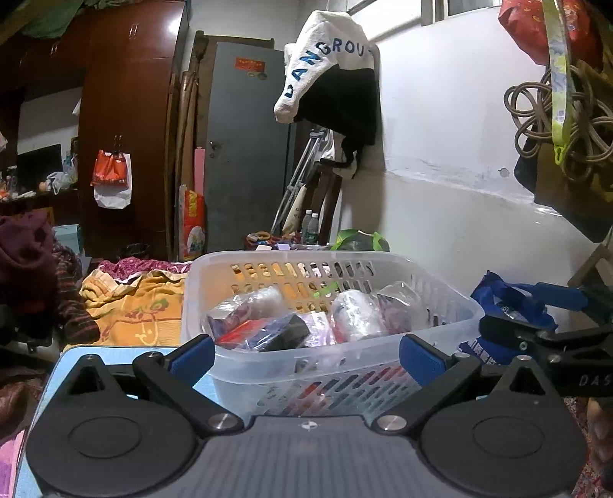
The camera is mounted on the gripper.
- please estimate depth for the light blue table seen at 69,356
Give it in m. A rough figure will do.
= 0.27
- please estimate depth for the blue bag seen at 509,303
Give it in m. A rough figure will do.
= 0.62
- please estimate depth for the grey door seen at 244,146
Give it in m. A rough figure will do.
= 2.39
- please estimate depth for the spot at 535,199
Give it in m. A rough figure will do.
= 0.40
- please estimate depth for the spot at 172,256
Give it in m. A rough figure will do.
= 2.27
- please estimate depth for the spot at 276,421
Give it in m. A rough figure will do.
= 0.06
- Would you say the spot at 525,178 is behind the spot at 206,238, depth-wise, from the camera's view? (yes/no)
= no
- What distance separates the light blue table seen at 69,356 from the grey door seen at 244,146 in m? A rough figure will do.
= 2.48
